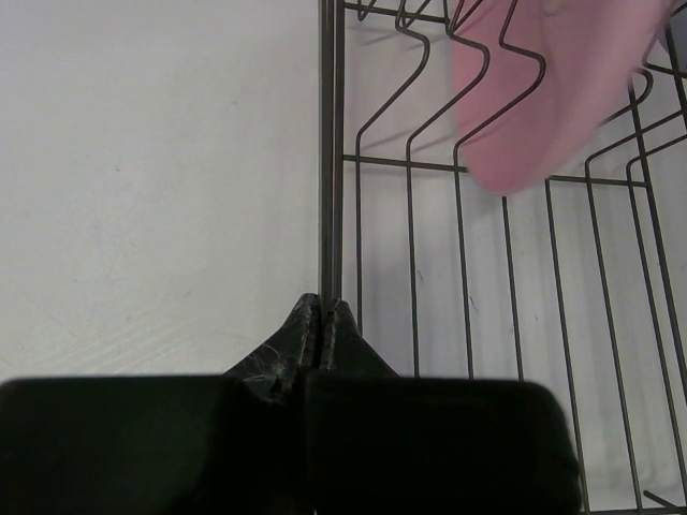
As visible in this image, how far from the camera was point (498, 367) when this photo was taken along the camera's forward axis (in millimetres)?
244

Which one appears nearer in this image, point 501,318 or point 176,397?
point 176,397

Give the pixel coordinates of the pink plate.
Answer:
(547, 86)

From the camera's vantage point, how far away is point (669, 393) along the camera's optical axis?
0.259m

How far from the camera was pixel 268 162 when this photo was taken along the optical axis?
251mm

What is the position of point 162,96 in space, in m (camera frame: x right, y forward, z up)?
(-0.108, 0.249, 0.099)

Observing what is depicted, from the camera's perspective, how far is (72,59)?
0.805 ft

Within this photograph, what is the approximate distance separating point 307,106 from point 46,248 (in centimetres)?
16.7

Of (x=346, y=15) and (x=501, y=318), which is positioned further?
(x=346, y=15)

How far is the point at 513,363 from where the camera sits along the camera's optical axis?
246 millimetres

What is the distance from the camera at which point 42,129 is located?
0.233 m

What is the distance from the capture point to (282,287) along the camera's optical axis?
23.5 cm

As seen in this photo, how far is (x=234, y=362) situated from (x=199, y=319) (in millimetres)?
30

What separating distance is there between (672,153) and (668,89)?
0.184 feet

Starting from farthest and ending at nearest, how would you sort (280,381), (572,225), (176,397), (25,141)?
(572,225), (25,141), (280,381), (176,397)

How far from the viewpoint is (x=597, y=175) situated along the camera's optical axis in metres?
0.288

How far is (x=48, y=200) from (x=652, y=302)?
368 mm

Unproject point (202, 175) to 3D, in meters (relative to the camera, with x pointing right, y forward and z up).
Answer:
(-0.081, 0.242, 0.050)
